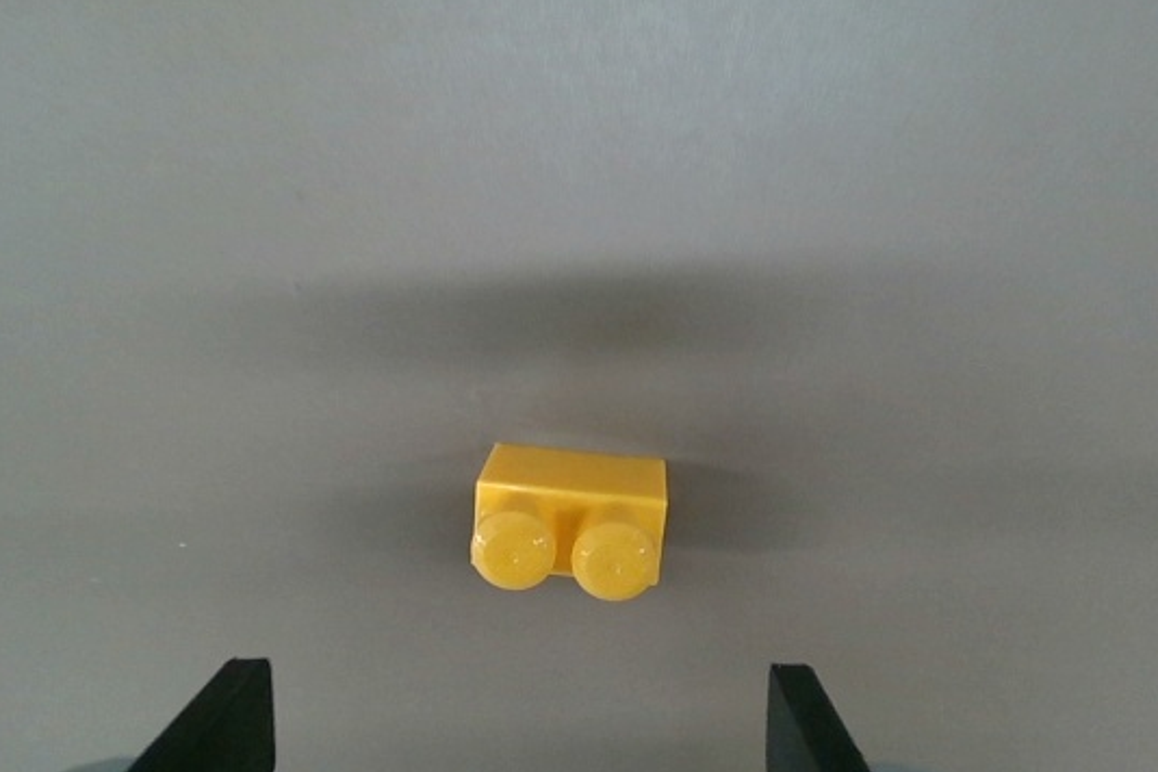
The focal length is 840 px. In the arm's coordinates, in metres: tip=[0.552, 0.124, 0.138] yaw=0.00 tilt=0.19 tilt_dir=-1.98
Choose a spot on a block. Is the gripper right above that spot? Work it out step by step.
Block: at (558, 512)
Going straight down, the gripper lands at: (578, 434)
Gap right in the picture ~ -0.004 m
Gap up in the picture ~ -0.012 m
Picture right, in the arm's axes = (cos(yaw), sin(yaw)) = (cos(0.00), sin(0.00)) = (1.000, 0.000)
Picture up, in the arm's axes = (-sin(yaw), cos(yaw)) = (0.000, 1.000)
Move = gap right * picture right + gap up * picture up = -0.004 * (1.000, 0.000) + (-0.012) * (0.000, 1.000) = (-0.004, -0.012) m
New position = tip + move = (0.552, 0.124) + (-0.004, -0.012) = (0.548, 0.112) m
Distance to move = sqrt((-0.004)**2 + (-0.012)**2) = 0.013 m
Lined up (within 0.02 m)? 0.013 < 0.02, so yes
